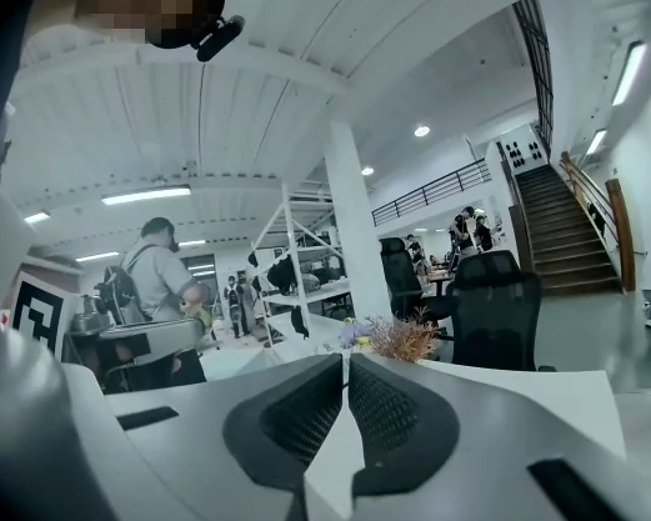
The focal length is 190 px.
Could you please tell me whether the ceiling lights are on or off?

The ceiling lights are on.

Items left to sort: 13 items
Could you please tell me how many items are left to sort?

13 items are left.

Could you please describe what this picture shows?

It shows a wide-angle view of a bright indoor workspace with a white ceiling, a staircase, a shelving rack, office chairs and a few people, with dark gripper fingers in the foreground.

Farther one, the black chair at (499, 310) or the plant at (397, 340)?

the black chair

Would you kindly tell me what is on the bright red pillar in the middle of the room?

The pillar is actually white, not red.

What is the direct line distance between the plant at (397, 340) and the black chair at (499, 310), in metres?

0.7 m

